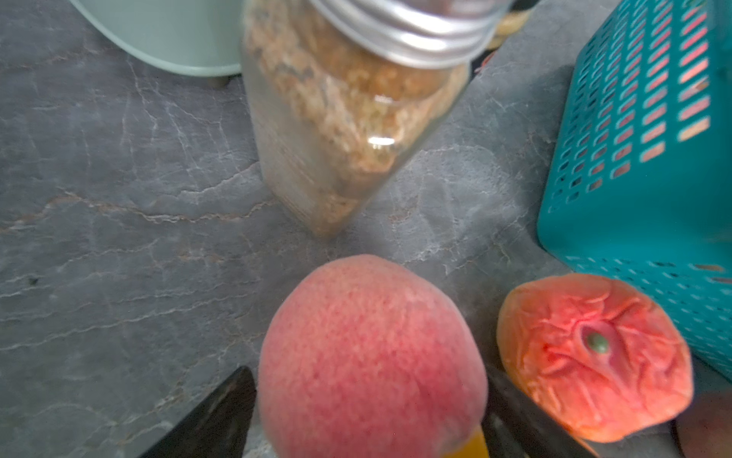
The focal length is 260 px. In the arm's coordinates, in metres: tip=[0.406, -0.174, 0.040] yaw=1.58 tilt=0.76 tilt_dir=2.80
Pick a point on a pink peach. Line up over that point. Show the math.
Pink peach: pixel (369, 357)
Where the gripper would land: (363, 376)
Error right in the image ≈ -0.010 m, after correcting for the viewing angle (in raw pixels, the point is right of the landing spot)
Error up in the image ≈ 0.013 m
Image right, in the arm's axes = (cos(yaw), sin(yaw)) = (cos(1.58), sin(1.58)) = (-0.009, 1.000)
Image up, in the arm's axes = (-sin(yaw), cos(yaw)) = (-1.000, -0.009)
Move = error right · image right + error up · image up = -0.010 · (-0.009, 1.000) + 0.013 · (-1.000, -0.009) = (-0.013, -0.010) m
New position = tip + move = (0.406, -0.174) + (-0.013, -0.010) = (0.393, -0.184) m
Length of the move = √((-0.013)² + (-0.010)²) = 0.016 m
Lined up before moving (within 0.02 m)? 0.016 < 0.02, so yes
